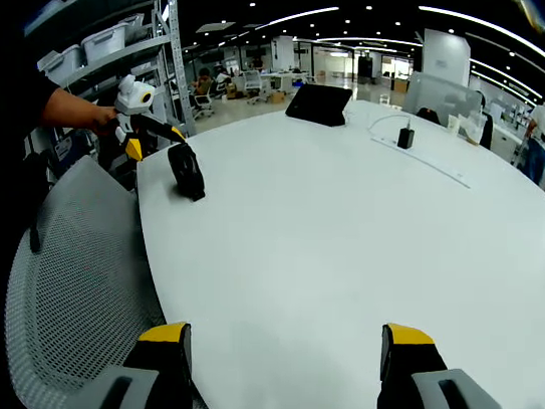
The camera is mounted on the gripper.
Q: Tell me the distance from the viewpoint to the spot at pixel <287, 196>.
A: Roughly 33.2 centimeters.
Q: Distance of the spot at pixel <299, 209> from the lens?
A: Around 30.4 centimeters.
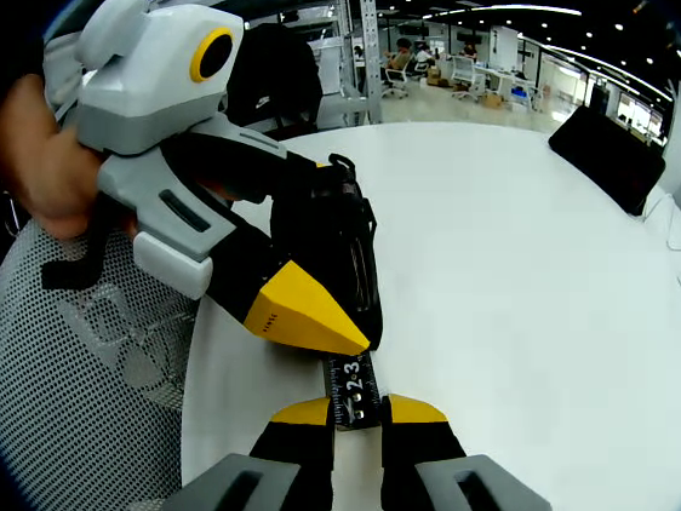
Q: Tell me the distance from the viewpoint to the spot at pixel <434, 78>.
A: Roughly 342.1 centimeters.
Q: Distance of the spot at pixel <538, 207> from the lens?
A: Around 21.8 centimeters.
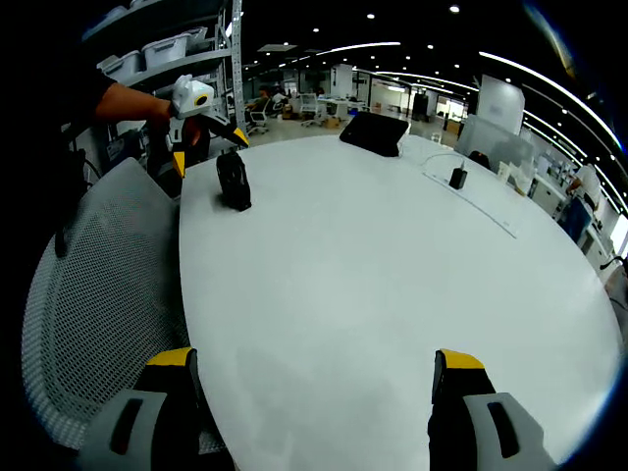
Q: Tell me the distance from the viewpoint to the spot at pixel <344, 200>.
A: Roughly 35.4 centimeters.
Q: Distance of the spot at pixel <265, 148> from the lens?
A: Around 58.6 centimeters.
